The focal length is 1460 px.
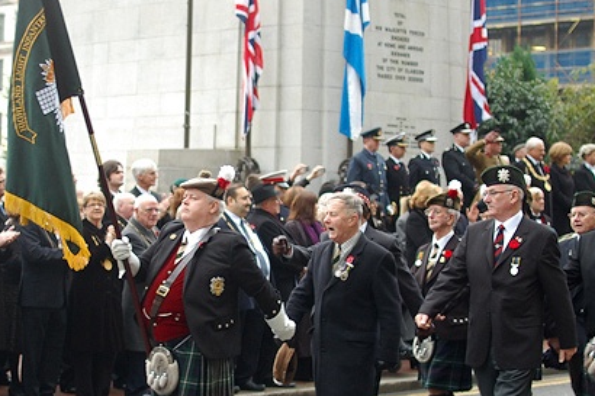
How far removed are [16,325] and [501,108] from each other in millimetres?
19514

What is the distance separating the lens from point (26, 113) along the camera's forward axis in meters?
9.79

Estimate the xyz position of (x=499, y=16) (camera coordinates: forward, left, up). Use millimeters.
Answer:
(67072, -9144, 8205)

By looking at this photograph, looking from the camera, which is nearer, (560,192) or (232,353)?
(232,353)

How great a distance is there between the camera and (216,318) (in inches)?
328

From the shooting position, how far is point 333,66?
21530 mm

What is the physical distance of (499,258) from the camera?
9.23m

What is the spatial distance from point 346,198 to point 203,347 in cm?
178

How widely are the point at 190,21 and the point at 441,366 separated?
1207 cm

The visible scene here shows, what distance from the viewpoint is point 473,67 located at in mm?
22235

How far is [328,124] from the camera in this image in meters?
21.5

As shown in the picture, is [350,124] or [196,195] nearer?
[196,195]

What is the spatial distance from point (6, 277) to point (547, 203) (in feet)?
29.6

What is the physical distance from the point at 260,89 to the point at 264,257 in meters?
9.51

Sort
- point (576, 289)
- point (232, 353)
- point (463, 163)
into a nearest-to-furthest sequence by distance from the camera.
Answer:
point (232, 353) < point (576, 289) < point (463, 163)

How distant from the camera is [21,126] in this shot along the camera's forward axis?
9783 millimetres

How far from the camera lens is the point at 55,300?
41.6 feet

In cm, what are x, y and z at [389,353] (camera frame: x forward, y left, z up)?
(936, -59, -99)

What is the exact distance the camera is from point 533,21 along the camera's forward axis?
218 feet

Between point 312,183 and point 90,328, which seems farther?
point 312,183

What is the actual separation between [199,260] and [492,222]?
2.06m

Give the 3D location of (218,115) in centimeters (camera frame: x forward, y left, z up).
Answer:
(2169, 117, 123)

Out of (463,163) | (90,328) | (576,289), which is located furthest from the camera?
(463,163)
